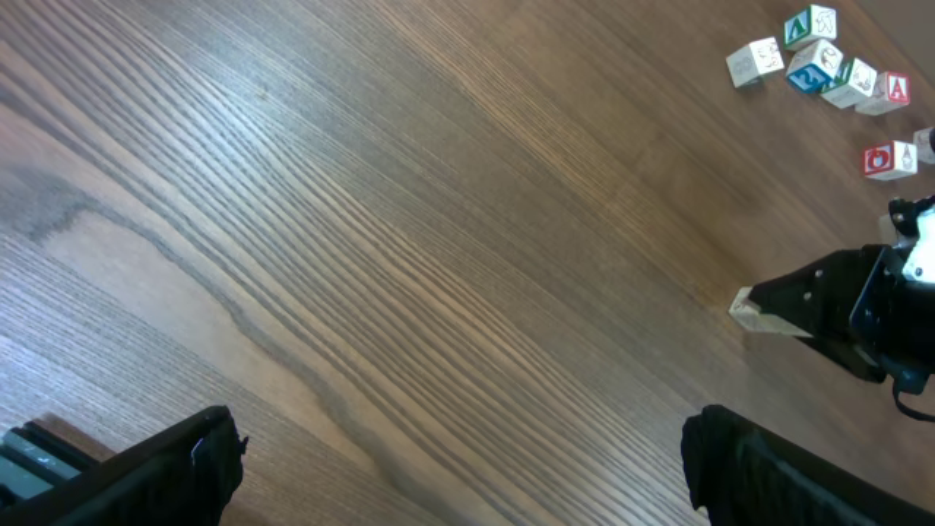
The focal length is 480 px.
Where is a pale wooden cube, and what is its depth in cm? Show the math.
Location: (815, 60)
Edge pixels: (800, 51), (830, 81)
Size in pixels = sqrt((830 - 800)^2 + (81 - 51)^2) = 42 px
Real size: about 4.0 cm
Depth = focal length * real size / size in pixels = 480 * 4.0 / 42 = 45.7 cm
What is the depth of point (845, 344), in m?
0.32
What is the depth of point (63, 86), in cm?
30.4
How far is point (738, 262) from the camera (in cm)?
43.4
